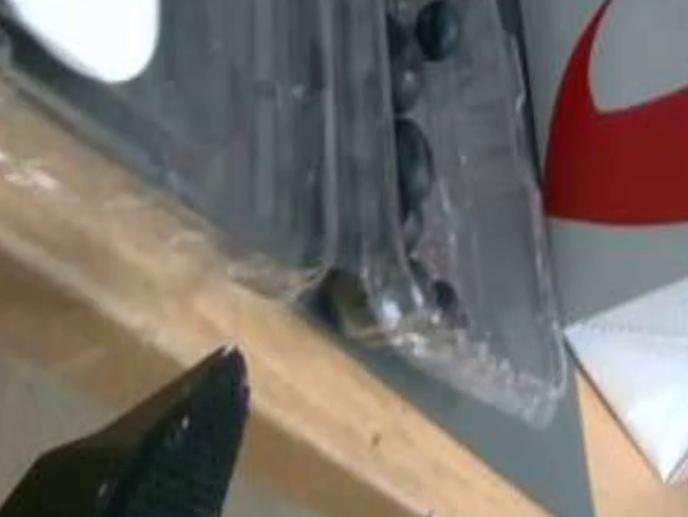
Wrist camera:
the point at (2,241) depth	13 centimetres
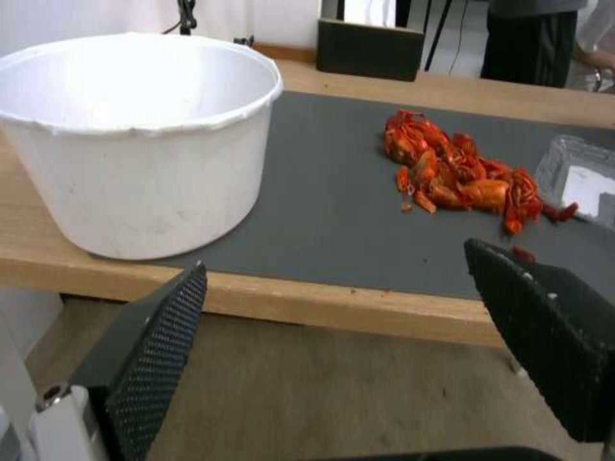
the point at (139,216) depth	22 centimetres
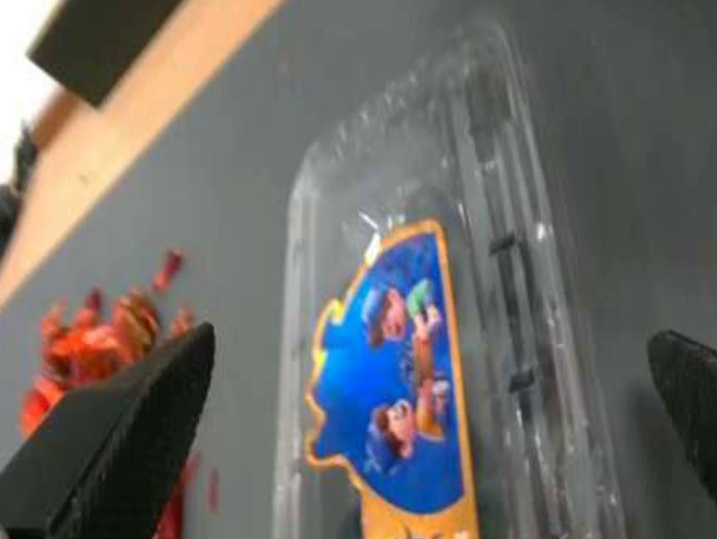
the point at (62,113) depth	73 centimetres
